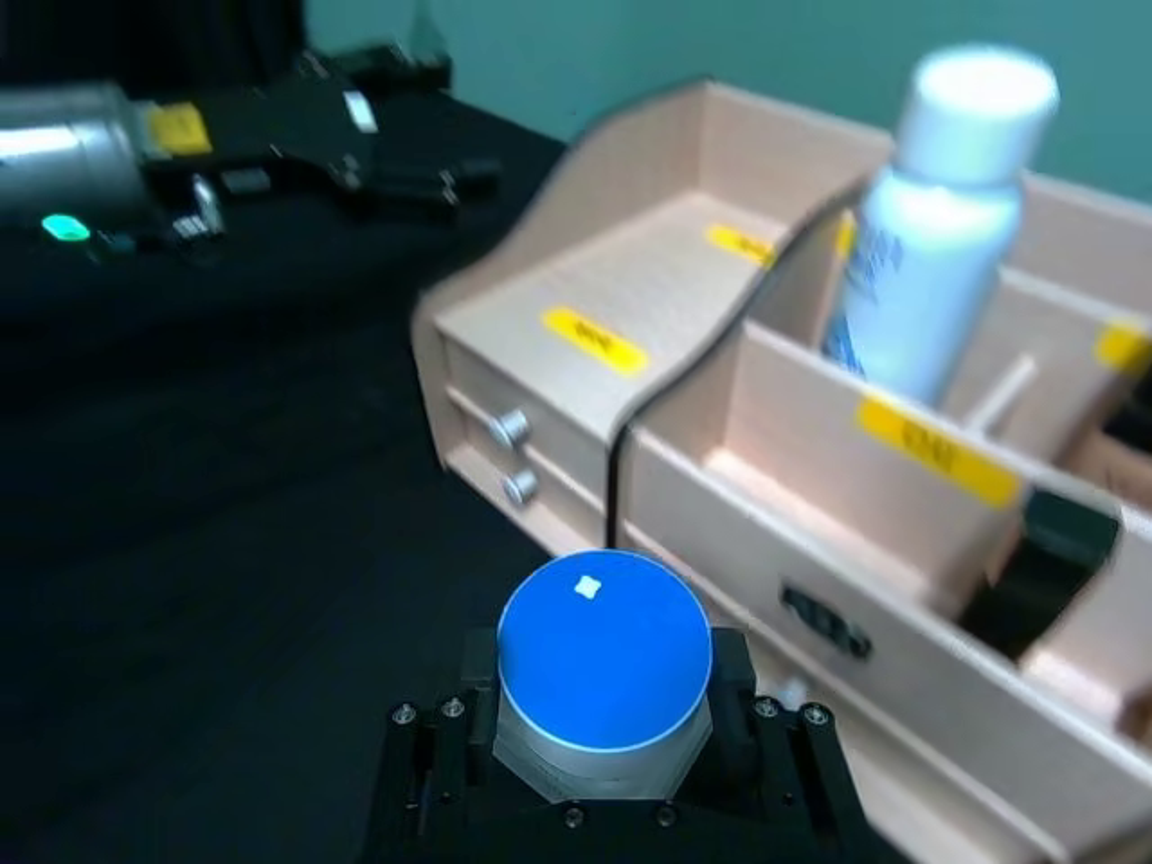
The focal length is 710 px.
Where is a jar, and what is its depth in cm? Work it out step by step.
Pixel: (602, 652)
Endpoints: (499, 676), (710, 676)
Size in pixels = 710 − 499 = 211 px
True size ≈ 4.4 cm
Depth = focal length × true size / size in pixels = 710 × 4.4 / 211 = 14.8 cm
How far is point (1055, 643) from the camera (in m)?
0.219
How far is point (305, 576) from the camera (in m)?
0.301
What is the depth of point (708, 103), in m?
0.347
